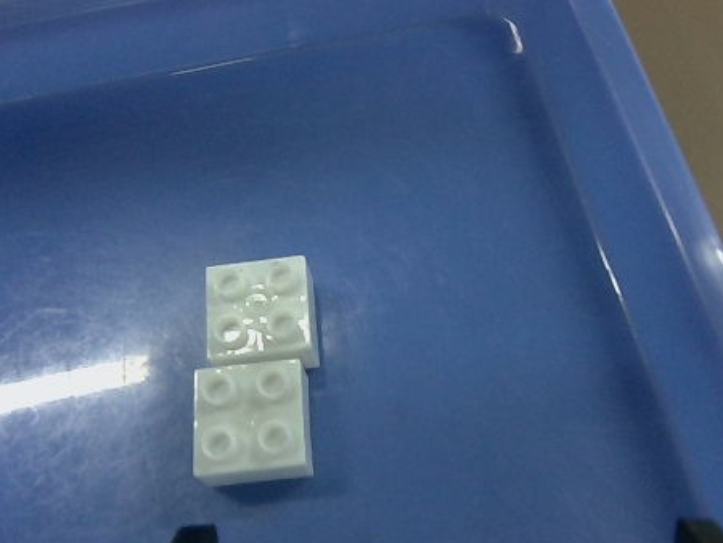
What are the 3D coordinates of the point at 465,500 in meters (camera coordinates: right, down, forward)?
(0.032, 0.070, 0.227)

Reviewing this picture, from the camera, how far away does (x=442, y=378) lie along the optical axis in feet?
0.80

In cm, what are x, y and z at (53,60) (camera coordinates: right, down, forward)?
(-12.0, -8.3, 29.5)

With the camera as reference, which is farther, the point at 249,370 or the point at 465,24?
the point at 465,24

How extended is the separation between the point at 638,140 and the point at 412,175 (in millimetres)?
81

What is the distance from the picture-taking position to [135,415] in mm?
246

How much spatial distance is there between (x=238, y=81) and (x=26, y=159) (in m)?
0.09

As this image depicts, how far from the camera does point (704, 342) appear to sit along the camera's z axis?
0.21 m

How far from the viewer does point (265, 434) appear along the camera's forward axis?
0.728 feet

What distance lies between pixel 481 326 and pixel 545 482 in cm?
5.4

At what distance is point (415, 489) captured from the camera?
0.752ft

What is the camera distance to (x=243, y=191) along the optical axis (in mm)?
278

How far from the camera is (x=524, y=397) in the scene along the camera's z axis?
0.780ft

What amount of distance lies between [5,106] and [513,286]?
8.38 inches

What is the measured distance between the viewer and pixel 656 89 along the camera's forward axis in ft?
0.94

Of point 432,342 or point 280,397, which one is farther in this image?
point 432,342

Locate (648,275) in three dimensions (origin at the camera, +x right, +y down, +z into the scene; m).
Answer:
(0.092, 0.001, 0.234)

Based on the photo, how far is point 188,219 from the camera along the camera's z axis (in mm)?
275

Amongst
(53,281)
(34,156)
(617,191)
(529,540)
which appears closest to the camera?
(529,540)

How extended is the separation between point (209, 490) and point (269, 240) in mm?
88

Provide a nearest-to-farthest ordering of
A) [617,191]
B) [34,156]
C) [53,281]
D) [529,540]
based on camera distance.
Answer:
1. [529,540]
2. [617,191]
3. [53,281]
4. [34,156]

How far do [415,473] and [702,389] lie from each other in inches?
3.54
